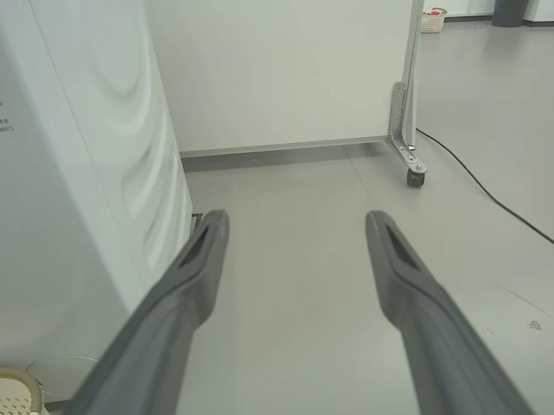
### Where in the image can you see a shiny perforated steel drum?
No shiny perforated steel drum visible

### Find the depth of point column 466, row 358.
0.065 metres

### i need the depth for the white wheeled panel seen at column 283, row 39
0.808 metres

